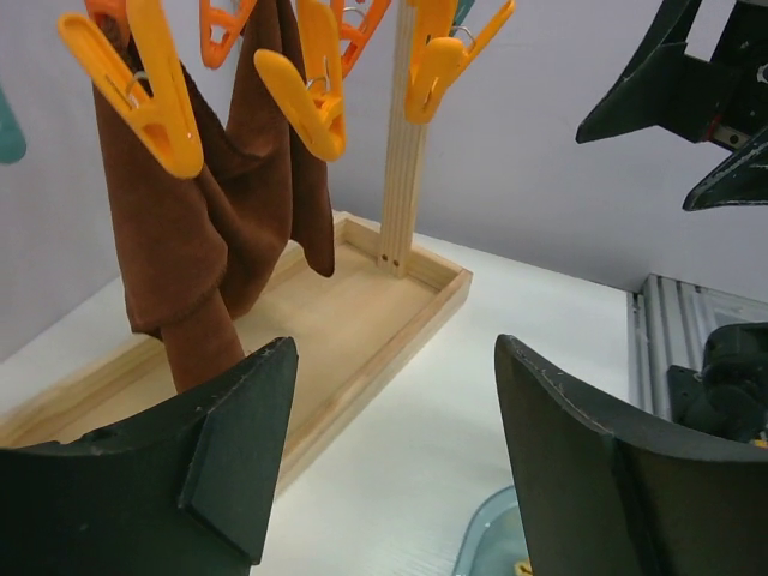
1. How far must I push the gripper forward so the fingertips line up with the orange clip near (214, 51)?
172 mm or so.
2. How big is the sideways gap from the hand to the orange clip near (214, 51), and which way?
About 96 mm left.
